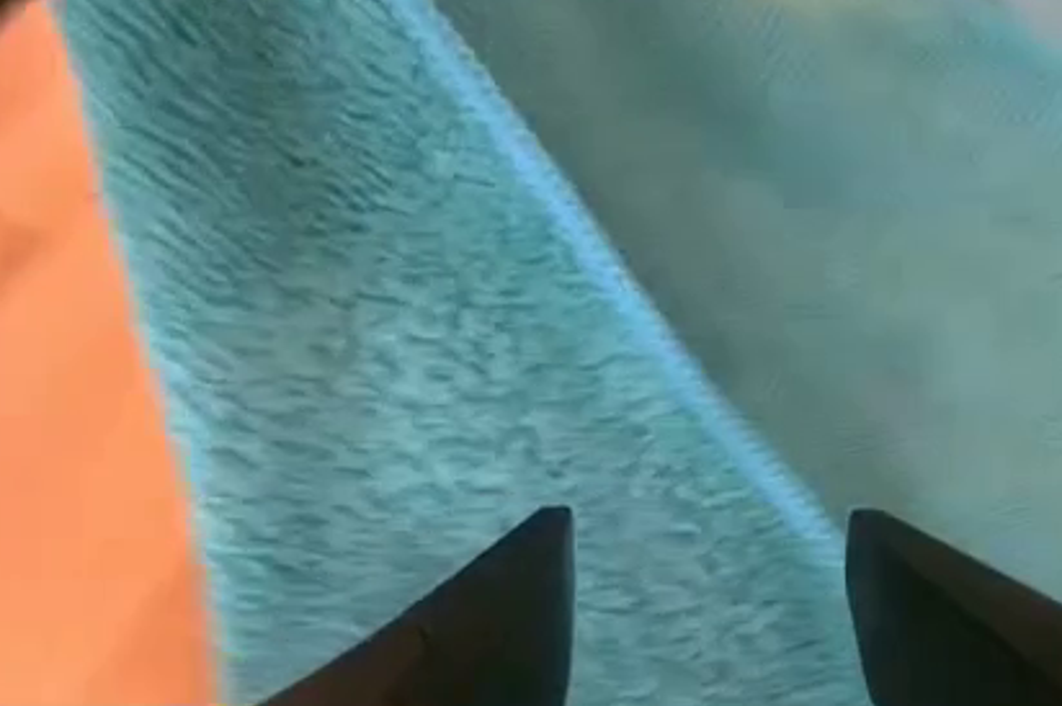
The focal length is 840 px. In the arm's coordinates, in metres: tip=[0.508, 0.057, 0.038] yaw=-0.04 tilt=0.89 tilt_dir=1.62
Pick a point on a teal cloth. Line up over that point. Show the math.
Teal cloth: pixel (1045, 297)
Where the gripper would land: (698, 625)
Gap right in the image ≈ 0.069 m
Gap up in the image ≈ 0.065 m
Image right, in the arm's axes = (cos(yaw), sin(yaw)) = (cos(-0.04), sin(-0.04)) = (0.999, -0.040)
Image up, in the arm's axes = (-sin(yaw), cos(yaw)) = (0.040, 0.999)
Move = gap right × image right + gap up × image up = 0.069 × (0.999, -0.040) + 0.065 × (0.040, 0.999) = (0.072, 0.062) m
Goal = tip + move = (0.508, 0.057) + (0.072, 0.062) = (0.580, 0.119) m
Distance to move = √(0.072² + 0.062²) = 0.095 m
Already lined up (within 0.02 m)? 0.095 ≥ 0.02, so no
